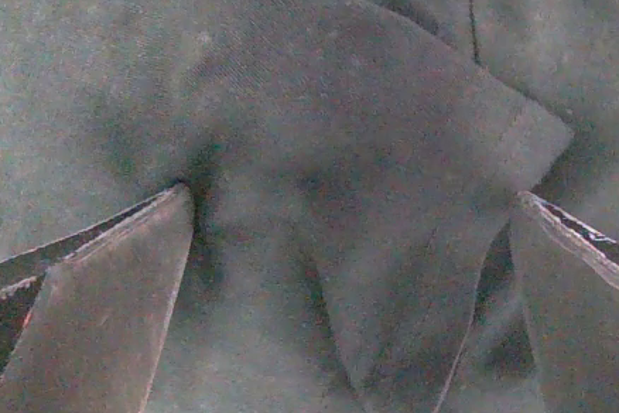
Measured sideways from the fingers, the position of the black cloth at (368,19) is 5 mm right.
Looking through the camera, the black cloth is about 136 mm away.
